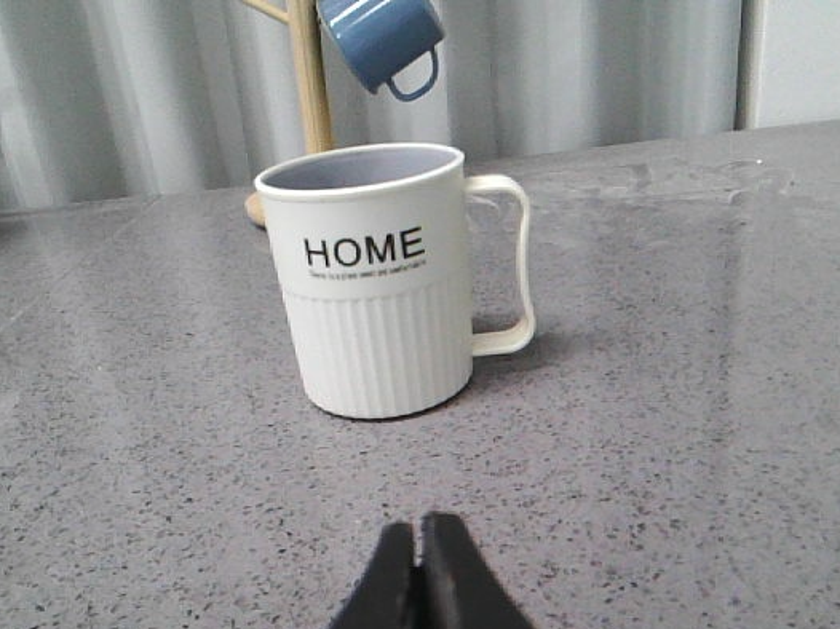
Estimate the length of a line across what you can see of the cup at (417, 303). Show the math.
Physical span ~ 11.3 cm
Edges: (379, 145), (442, 402)
Span in pixels = sqrt((442 - 379)**2 + (402 - 145)**2) = 265 px
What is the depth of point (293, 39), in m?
0.540
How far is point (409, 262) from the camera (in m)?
0.283
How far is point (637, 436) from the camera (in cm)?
28.1
